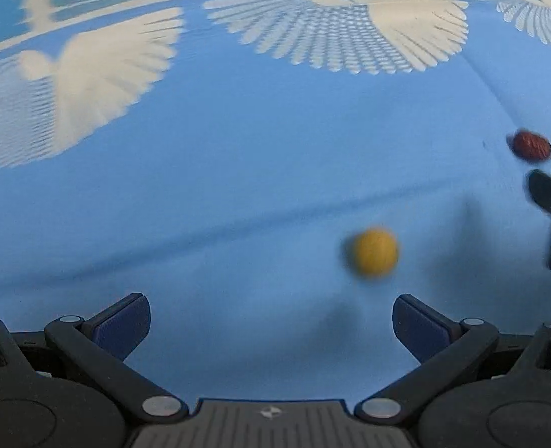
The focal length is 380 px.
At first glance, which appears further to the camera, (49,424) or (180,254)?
(180,254)

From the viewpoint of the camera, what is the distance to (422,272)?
0.195 meters

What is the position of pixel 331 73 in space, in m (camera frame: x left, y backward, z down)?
(-0.044, -0.272, -0.117)

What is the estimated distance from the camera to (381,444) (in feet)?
0.168

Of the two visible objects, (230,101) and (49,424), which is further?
(230,101)

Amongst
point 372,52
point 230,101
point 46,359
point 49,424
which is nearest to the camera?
point 49,424

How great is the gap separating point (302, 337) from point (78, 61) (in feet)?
0.995

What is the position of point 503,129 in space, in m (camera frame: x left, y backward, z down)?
(-0.175, -0.240, -0.070)

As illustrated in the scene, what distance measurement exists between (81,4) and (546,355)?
0.410 meters

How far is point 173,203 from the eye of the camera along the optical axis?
222 millimetres

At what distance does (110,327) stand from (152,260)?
103 mm

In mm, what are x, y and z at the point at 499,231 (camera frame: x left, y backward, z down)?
(-139, -203, 6)

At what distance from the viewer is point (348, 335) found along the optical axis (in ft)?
0.595

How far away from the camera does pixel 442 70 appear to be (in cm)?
27.2

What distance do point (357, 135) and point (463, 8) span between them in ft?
0.808

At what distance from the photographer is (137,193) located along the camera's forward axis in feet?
0.742

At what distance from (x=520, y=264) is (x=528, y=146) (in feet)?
0.301

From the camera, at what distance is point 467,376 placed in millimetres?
72

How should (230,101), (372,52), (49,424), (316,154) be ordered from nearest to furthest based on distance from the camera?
(49,424), (316,154), (230,101), (372,52)

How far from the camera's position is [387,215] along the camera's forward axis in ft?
0.696

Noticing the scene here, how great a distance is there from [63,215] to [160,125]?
0.094 m

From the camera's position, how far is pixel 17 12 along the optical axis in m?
0.255

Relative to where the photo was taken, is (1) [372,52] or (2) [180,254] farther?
(1) [372,52]
